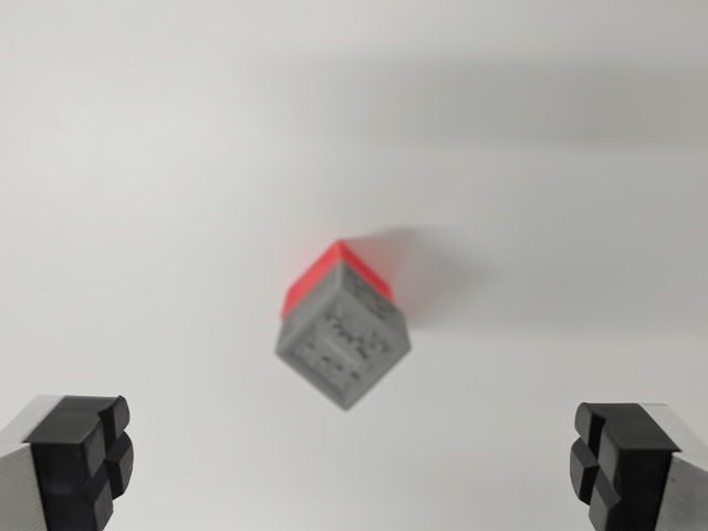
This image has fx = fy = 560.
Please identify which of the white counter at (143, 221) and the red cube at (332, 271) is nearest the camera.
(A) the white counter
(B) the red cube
(B)
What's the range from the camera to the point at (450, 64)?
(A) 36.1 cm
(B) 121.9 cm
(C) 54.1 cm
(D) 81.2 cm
(A)
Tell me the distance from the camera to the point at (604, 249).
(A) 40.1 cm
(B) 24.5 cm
(A)
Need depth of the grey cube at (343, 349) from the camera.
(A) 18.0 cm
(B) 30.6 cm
(B)
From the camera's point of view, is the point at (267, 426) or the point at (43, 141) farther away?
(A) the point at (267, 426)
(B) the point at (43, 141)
(A)
